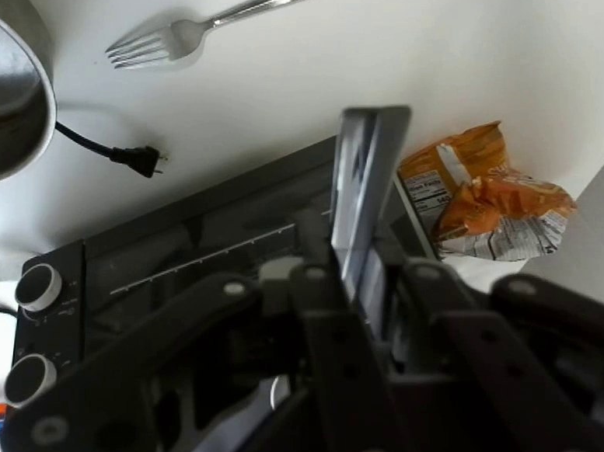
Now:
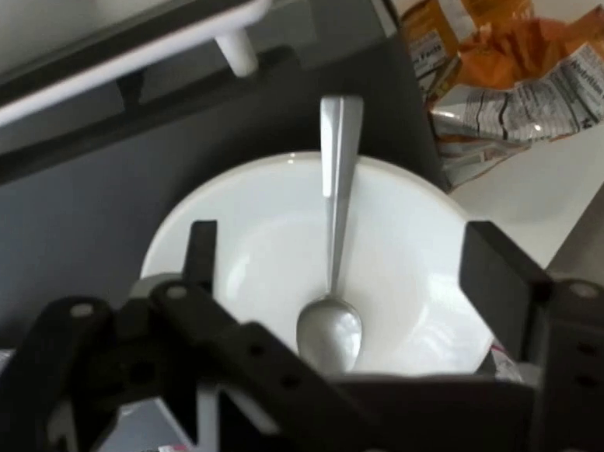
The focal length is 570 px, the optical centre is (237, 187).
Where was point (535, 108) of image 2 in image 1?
[513, 233]
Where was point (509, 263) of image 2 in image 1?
on the gripper
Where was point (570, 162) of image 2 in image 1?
hidden
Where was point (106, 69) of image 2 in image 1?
hidden
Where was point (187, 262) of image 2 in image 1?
on the gripper
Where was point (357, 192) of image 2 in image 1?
hidden
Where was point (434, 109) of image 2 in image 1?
[442, 242]
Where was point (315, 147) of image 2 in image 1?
hidden
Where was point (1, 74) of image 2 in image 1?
[81, 225]
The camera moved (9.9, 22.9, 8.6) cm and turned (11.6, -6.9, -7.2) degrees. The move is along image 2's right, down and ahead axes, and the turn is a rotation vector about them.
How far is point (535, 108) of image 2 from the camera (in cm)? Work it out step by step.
Match in image 1: (513, 233)
Lens distortion: small
With the camera's turn undone = (513, 233) rotated by (-11.6, 6.9, 7.2) degrees = (602, 404)
Parallax in y = 404 - 108 = 296 px
Pixels from centre = 404 - 187 = 217 px
Depth = (focal length × move down - pixels from centre × move ahead) / parallax = (570 × 22.9 - 217 × 8.6) / 296 = (13053 - 1866.2) / 296 = 11186.8 / 296 = 37.8 cm
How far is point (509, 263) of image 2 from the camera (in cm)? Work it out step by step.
Match in image 1: it moves with the camera, so can't triangulate
Depth by eye ≈ 13.6 cm
